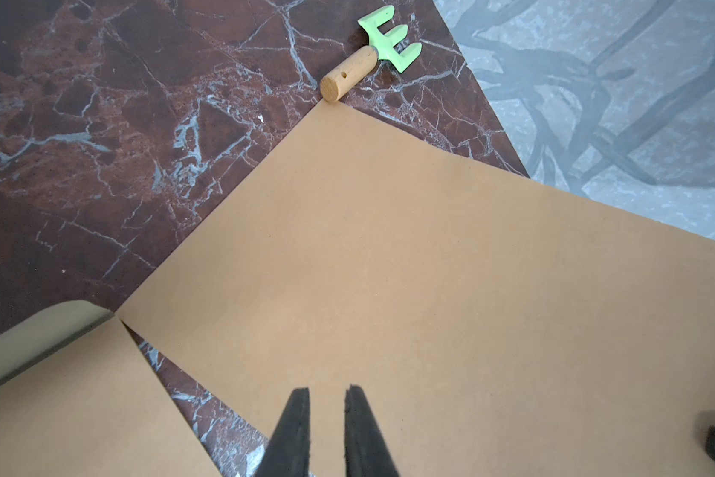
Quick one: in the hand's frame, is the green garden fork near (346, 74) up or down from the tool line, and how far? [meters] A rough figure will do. up by 0.10
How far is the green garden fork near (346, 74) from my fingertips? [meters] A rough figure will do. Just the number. 0.26
